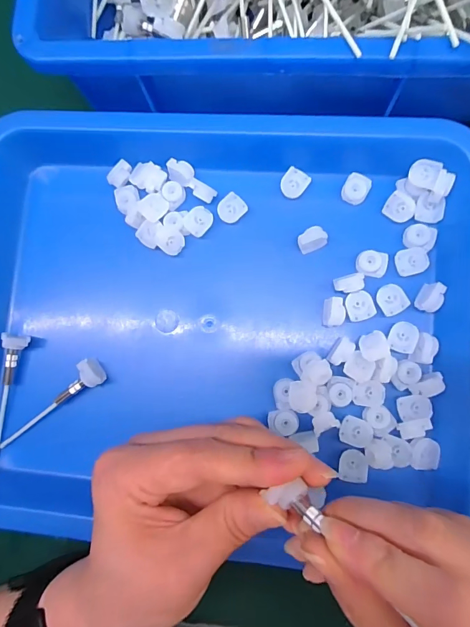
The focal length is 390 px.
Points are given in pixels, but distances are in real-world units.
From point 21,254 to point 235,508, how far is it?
22.8 cm

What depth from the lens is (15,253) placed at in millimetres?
277

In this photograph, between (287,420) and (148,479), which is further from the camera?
(287,420)

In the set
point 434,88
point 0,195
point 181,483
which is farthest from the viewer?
point 0,195

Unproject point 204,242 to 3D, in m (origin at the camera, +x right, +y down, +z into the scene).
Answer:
(-0.021, -0.048, 0.266)

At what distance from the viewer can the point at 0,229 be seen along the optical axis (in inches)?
10.57

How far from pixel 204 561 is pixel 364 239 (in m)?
0.21

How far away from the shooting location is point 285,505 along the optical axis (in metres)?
0.15

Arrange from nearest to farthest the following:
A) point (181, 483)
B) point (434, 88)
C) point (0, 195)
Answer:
point (181, 483) < point (434, 88) < point (0, 195)

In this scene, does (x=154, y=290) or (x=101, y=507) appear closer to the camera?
(x=101, y=507)

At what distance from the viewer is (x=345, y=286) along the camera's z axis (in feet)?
0.81

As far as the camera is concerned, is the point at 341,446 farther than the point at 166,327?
No

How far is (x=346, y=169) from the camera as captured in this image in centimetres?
26.5

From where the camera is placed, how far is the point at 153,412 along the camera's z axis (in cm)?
26.2

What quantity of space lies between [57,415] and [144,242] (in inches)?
5.21

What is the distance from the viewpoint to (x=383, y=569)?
0.12 m

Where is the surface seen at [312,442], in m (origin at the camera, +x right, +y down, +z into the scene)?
(0.048, 0.080, 0.241)

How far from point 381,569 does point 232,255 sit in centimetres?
19.3

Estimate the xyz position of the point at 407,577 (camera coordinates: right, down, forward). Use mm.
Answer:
(51, 78, 115)

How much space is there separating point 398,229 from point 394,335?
0.07 m

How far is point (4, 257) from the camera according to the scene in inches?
10.69

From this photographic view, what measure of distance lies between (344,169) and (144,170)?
0.450 ft

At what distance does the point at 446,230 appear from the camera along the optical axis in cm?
24.9
